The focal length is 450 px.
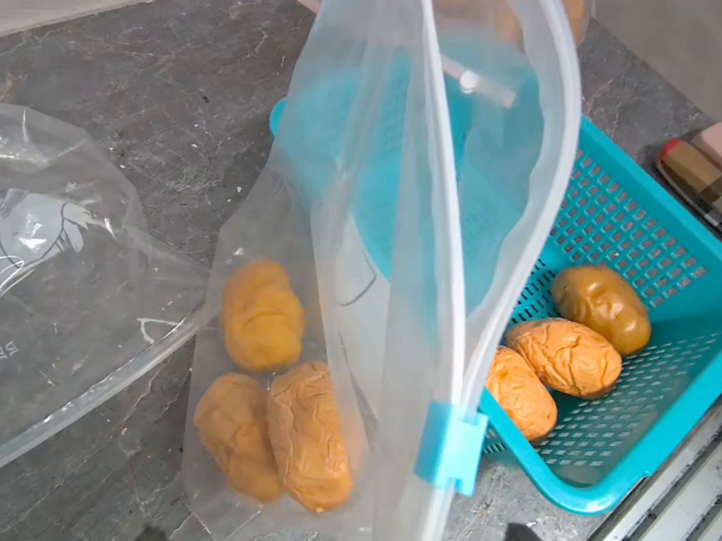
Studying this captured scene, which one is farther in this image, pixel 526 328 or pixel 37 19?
pixel 37 19

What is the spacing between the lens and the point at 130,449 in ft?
1.039

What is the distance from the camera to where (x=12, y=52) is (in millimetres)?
482

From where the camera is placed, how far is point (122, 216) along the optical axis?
1.315 feet

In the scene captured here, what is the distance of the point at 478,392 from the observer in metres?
0.097

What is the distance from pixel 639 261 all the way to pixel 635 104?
32.2cm

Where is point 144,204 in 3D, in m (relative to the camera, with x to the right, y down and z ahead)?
(-0.205, -0.057, 0.422)

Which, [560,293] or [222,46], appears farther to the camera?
[222,46]

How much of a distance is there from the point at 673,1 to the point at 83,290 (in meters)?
0.857

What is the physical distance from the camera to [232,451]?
27.7cm

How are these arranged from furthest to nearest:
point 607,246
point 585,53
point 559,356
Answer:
point 585,53, point 607,246, point 559,356

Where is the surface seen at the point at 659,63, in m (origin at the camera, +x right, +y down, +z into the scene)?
(0.459, -0.296, 0.748)

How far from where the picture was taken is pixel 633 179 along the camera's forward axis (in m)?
0.410

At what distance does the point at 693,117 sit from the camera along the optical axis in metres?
0.658

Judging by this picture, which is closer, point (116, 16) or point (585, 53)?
point (116, 16)

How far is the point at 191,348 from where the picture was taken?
0.361 metres

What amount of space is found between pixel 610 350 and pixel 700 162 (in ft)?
1.047

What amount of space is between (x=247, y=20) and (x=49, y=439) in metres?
0.493

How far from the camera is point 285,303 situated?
11.86 inches

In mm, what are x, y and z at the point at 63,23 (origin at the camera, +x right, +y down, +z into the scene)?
(-341, -263, 518)

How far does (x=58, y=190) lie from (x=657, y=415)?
50.3 cm

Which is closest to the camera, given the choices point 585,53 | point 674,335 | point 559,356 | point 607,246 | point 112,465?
point 112,465

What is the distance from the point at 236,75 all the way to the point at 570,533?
53.4 cm
